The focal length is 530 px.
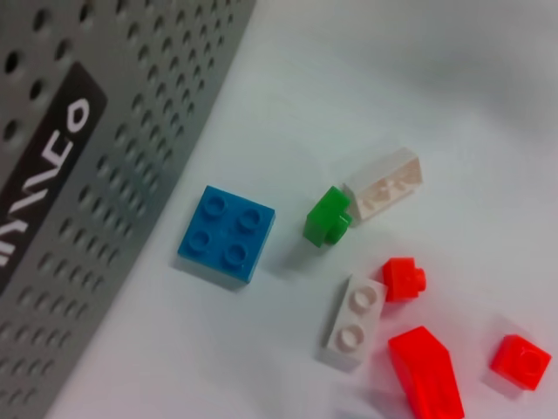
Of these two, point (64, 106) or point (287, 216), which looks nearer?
point (64, 106)

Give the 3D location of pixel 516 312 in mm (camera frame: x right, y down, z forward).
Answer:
(98, 40, 216)

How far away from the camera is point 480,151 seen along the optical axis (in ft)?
0.77

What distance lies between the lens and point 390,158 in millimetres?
224

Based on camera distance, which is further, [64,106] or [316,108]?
[316,108]

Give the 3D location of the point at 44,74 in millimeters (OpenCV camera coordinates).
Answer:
(-47, -29, 111)

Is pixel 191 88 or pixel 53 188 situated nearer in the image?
pixel 53 188

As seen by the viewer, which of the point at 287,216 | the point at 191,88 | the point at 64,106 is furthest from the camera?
the point at 287,216

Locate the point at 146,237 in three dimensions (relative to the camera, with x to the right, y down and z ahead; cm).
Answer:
(-5.0, 1.0, 21.0)

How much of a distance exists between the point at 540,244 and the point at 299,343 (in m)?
0.11

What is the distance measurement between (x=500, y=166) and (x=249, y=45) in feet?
0.41

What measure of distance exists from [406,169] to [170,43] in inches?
4.29

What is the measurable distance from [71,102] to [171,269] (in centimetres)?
11.0

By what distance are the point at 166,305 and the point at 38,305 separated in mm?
72

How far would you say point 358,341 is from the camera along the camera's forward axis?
204mm

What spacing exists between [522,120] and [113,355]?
0.662ft

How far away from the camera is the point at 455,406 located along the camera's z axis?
195mm

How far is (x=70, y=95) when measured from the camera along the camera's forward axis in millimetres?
122

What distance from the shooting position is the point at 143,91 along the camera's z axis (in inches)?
6.16

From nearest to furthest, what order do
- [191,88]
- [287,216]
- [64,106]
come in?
[64,106] < [191,88] < [287,216]

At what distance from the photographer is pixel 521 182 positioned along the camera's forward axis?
231mm

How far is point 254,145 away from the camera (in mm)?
237

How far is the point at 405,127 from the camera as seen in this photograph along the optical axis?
0.24 metres
